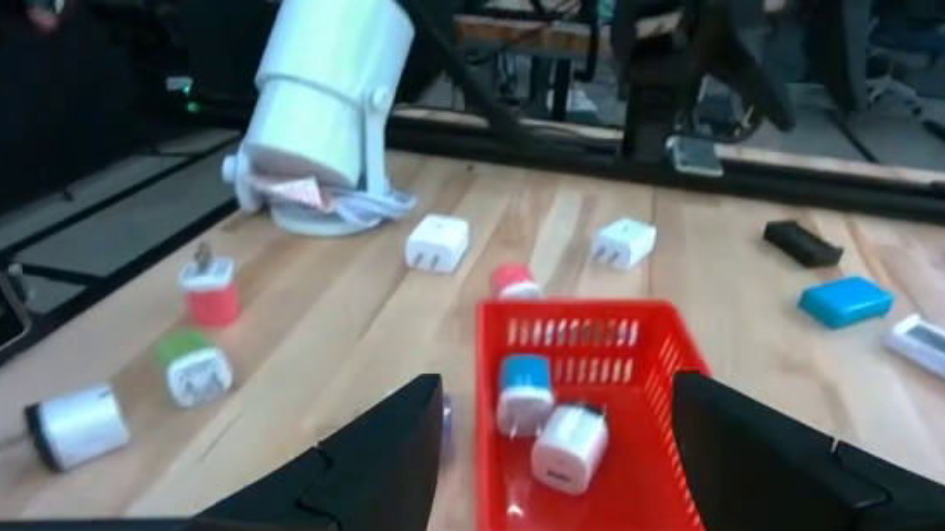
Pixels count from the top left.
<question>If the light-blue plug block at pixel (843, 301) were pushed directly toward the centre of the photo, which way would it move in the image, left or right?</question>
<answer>left</answer>
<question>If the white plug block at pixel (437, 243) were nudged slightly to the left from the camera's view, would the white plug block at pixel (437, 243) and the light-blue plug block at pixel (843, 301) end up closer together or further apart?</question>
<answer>further apart</answer>
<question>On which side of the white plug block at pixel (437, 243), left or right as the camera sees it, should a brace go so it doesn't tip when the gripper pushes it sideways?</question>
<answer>left</answer>
